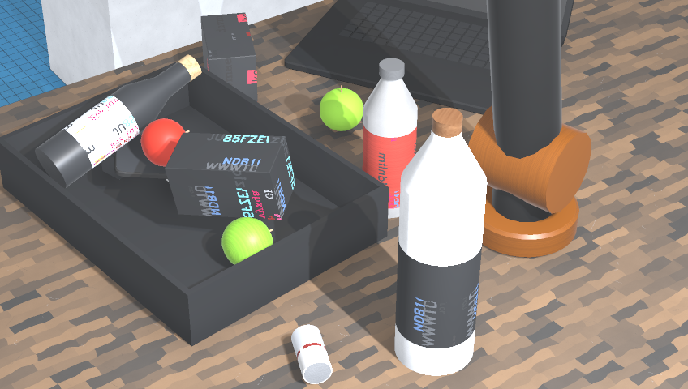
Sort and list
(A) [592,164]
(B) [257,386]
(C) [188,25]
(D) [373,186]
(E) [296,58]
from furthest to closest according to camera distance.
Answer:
(C) [188,25], (E) [296,58], (A) [592,164], (D) [373,186], (B) [257,386]

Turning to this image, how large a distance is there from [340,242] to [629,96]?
55.4 cm

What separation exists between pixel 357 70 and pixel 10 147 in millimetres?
525

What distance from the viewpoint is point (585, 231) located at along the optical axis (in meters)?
1.77

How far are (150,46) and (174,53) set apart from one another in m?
1.03

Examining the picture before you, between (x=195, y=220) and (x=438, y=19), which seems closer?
(x=195, y=220)

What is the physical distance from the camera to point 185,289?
1562 mm

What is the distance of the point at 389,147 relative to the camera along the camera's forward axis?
1.73 m

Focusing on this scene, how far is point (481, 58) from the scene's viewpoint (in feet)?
6.80

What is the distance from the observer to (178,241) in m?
1.75

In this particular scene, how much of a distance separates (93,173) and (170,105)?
167 millimetres

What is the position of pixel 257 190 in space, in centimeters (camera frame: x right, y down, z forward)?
(-10.0, -0.5, 165.6)

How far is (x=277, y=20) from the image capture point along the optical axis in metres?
2.19

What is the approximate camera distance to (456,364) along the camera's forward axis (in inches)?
61.51

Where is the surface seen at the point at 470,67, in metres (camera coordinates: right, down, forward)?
(0.181, -0.182, 2.056)

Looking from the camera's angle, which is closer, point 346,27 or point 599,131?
point 599,131

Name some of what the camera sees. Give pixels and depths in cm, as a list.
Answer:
- bottle (440, 250): 146.0 cm

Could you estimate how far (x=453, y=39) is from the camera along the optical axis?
2.12m
